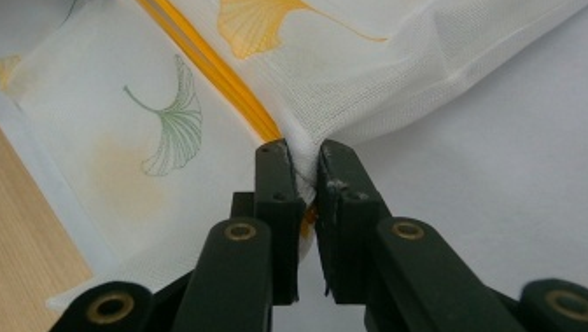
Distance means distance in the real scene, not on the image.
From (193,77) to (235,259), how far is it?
0.468 feet

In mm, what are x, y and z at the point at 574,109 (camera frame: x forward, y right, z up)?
(151, 109, 22)

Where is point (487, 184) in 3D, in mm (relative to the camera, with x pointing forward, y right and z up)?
(149, 74, -7)

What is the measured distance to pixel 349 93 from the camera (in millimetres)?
122

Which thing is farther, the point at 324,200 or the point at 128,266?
the point at 128,266

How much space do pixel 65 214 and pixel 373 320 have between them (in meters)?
0.166

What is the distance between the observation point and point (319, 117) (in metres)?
0.115

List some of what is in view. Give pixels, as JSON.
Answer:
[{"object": "orange zipper", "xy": [198, 56]}]

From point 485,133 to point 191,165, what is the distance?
0.415 feet

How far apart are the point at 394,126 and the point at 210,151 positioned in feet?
0.270

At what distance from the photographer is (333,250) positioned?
0.266 feet

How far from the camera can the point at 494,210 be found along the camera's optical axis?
145 millimetres

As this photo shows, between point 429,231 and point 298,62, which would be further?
point 298,62

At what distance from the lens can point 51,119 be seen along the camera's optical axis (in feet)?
0.665

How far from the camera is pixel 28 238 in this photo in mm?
190

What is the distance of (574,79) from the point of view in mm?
154

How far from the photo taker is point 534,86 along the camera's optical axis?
15.7 cm
